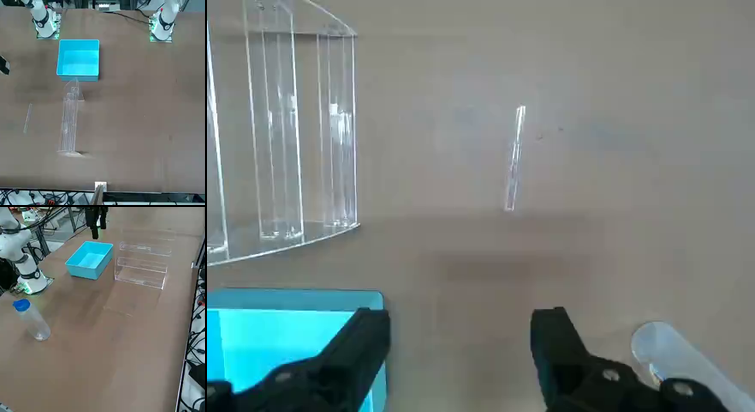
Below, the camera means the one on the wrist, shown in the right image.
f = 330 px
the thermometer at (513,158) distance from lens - 55.6 centimetres
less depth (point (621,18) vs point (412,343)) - point (621,18)
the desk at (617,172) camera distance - 56.0 centimetres
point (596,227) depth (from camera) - 57.6 centimetres
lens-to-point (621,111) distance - 54.4 centimetres
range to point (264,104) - 53.9 centimetres
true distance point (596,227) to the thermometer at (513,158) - 18.7 centimetres
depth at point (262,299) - 55.6 centimetres
